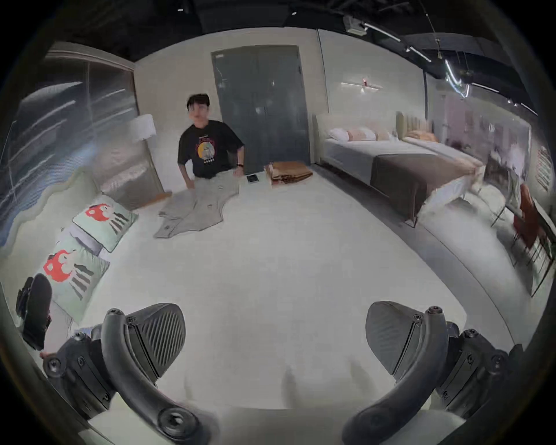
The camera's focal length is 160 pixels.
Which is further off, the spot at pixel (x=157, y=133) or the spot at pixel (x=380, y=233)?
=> The spot at pixel (x=157, y=133).
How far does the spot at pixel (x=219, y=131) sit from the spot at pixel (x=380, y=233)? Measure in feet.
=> Around 4.8 ft.
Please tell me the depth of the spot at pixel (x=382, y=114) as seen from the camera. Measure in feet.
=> Around 8.8 ft.
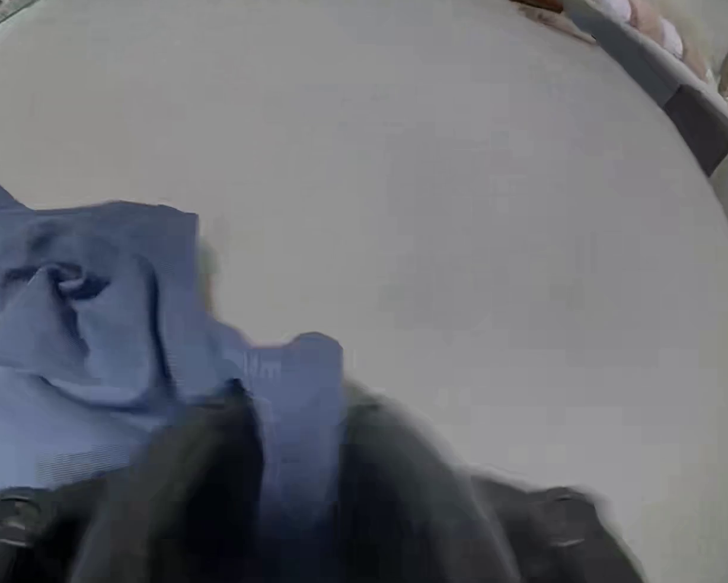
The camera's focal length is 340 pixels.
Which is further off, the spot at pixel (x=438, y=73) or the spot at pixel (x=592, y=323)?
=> The spot at pixel (x=438, y=73).
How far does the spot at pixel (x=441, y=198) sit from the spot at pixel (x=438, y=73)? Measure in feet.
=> Around 0.5 ft.
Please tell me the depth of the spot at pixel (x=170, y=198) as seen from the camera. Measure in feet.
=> Around 0.5 ft.
